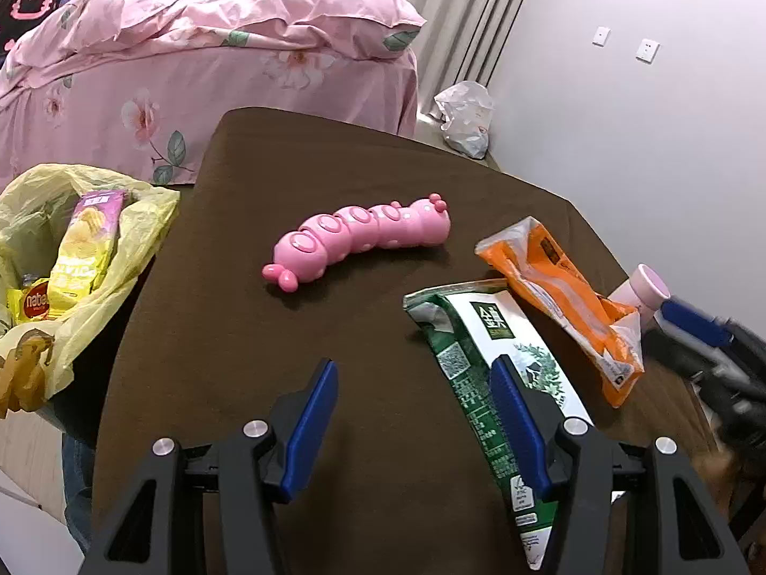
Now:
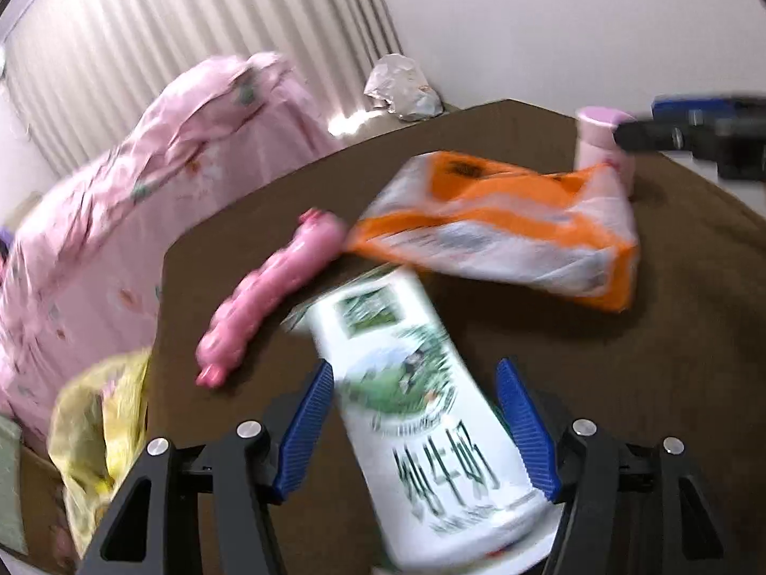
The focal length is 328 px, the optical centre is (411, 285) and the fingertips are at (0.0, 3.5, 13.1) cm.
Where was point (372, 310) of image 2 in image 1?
[497, 320]
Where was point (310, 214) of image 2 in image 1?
[434, 199]
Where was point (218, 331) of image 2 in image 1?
[310, 239]
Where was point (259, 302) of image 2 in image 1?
[356, 239]
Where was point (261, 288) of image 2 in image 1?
[366, 229]
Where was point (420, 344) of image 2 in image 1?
[535, 359]
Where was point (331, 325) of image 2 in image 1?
[472, 320]
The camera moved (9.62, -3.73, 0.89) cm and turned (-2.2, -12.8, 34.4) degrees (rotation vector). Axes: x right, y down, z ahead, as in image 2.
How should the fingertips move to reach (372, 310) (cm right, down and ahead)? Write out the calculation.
Same point in image 1: (497, 320)
Lens distortion: small
With the camera's turn undone = (497, 320) rotated by (2.2, 12.8, -34.4) degrees = (579, 228)
Disparity in x = 579 - 372 = 207 px
Pixels from centre = 579 - 411 = 168 px
Depth = (focal length · move right - pixels from centre · move ahead) / disparity = (328 · 9.62 - 168 · 0.89) / 207 = (3155.36 - 149.52) / 207 = 3005.84 / 207 = 14.5 cm
Right of the camera = (x - centre x) · depth / focal length = (372 - 411) · 14.5 / 328 = -1.7 cm
Down from the camera = (y - centre y) · depth / focal length = (310 - 285) · 14.5 / 328 = 1.1 cm
Offset = (right, down, depth) - fingertips = (-1.7, 1.1, 14.5) - (0.0, 3.5, 13.1) = (-1.7, -2.4, 1.4) cm
Would closing now pinch that exact spot? no
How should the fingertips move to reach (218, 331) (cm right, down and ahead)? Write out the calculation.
Same point in image 1: (310, 239)
Lens distortion: too large to triangulate
Estimated depth ≈ 17.6 cm
Right of the camera ≈ -12.0 cm
Down from the camera ≈ 2.8 cm
Offset = (right, down, depth) - fingertips = (-12.0, 2.8, 17.6) - (0.0, 3.5, 13.1) = (-12.0, -0.7, 4.5) cm
Would closing now pinch that exact spot? no
